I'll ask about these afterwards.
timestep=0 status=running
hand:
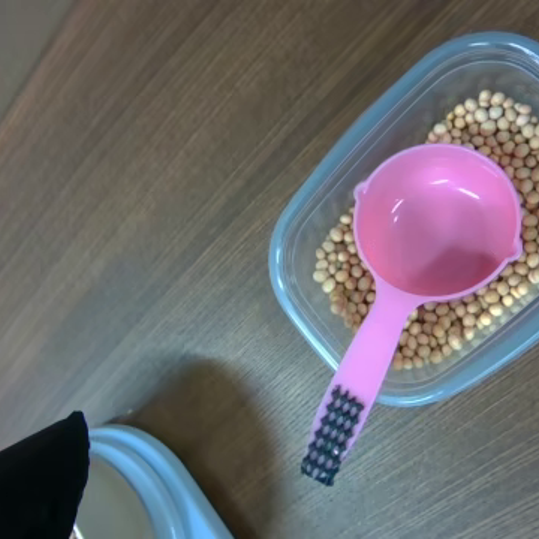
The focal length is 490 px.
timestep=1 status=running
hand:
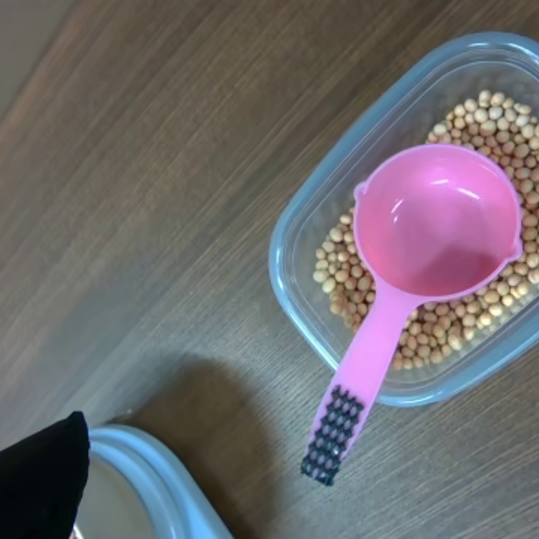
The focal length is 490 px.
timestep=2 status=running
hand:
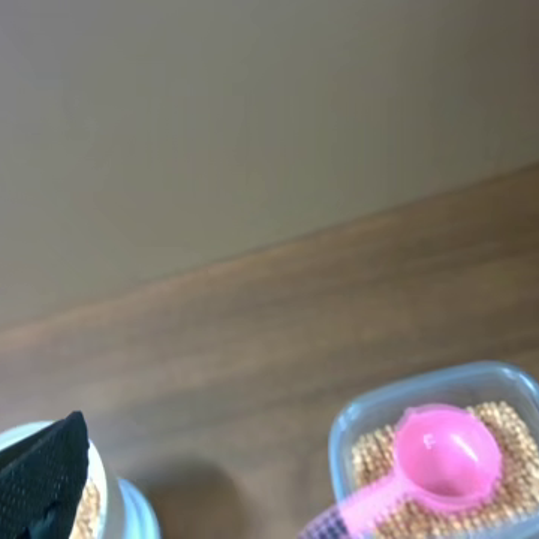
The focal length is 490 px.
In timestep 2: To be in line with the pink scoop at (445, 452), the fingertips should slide 8.9 cm to the right.
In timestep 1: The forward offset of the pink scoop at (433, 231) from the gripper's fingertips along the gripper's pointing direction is 15.2 cm.
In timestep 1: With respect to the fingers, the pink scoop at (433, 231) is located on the right.
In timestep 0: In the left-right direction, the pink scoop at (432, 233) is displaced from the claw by 5.2 cm to the right.
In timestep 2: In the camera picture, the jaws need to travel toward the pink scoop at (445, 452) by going down.
